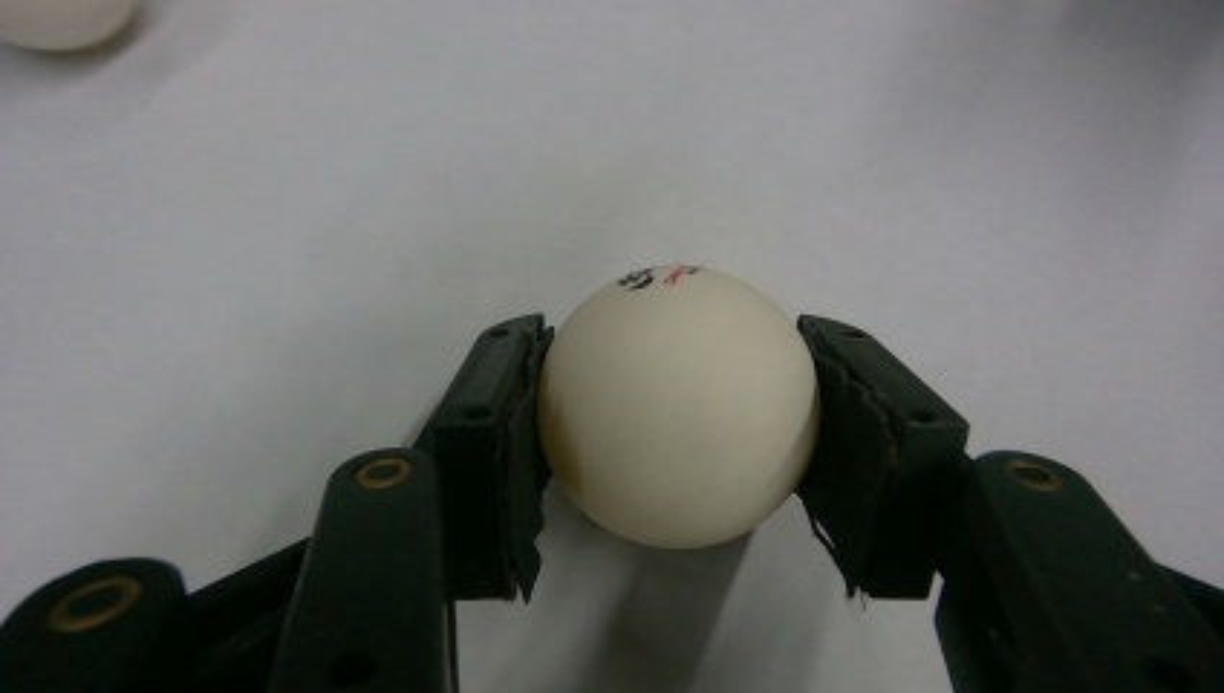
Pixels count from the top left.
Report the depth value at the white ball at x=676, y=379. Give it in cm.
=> 6.6 cm
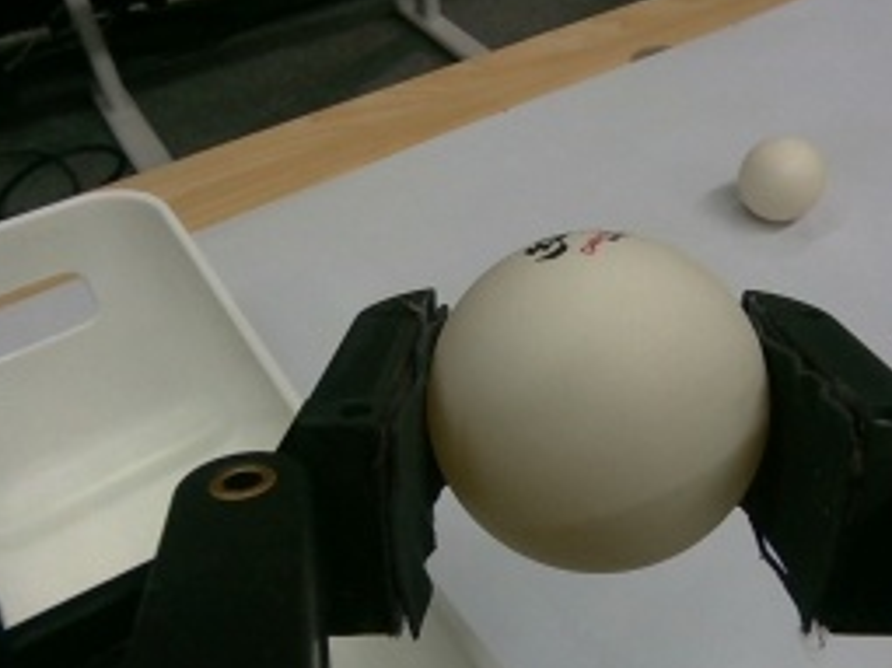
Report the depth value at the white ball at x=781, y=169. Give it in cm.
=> 35.1 cm
